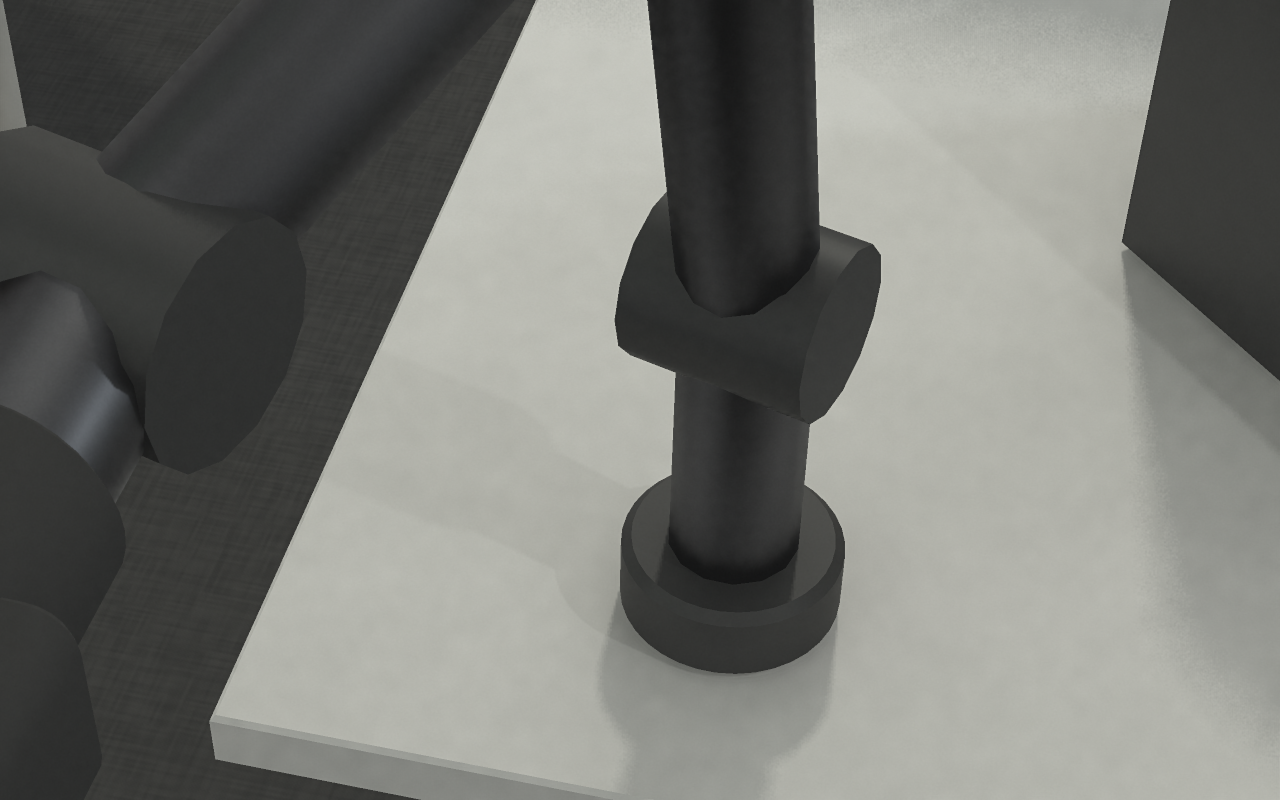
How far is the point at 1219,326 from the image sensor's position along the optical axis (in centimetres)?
109.3

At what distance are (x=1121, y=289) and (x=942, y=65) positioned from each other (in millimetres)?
184

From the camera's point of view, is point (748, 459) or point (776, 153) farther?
point (748, 459)

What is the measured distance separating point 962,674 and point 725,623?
9.9 cm

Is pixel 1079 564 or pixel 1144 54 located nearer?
pixel 1079 564

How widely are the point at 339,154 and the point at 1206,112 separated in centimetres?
54.9

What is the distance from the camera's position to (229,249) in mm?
582

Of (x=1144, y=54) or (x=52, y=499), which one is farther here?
(x=1144, y=54)

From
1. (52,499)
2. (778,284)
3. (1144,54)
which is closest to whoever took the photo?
(52,499)

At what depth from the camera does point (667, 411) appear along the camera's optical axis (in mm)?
1052

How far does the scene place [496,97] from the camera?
1.213m

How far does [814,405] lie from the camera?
0.856 metres

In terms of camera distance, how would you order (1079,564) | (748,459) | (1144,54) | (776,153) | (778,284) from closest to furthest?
(776,153) < (778,284) < (748,459) < (1079,564) < (1144,54)

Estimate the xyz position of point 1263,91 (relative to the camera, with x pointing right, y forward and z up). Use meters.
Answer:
(0.258, 1.011, 0.128)

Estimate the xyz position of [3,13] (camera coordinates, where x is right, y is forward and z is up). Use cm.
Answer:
(-53.8, 206.4, 32.7)

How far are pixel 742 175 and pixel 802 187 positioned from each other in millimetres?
28

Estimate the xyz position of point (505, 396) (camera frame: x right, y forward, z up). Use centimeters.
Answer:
(-5.8, 105.6, 0.2)

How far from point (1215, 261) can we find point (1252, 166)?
0.059 m

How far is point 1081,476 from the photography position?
40.47 inches

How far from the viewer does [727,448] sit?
884 millimetres

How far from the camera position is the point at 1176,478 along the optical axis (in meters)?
1.028

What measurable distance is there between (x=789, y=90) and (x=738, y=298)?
96 mm

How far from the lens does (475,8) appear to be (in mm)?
613
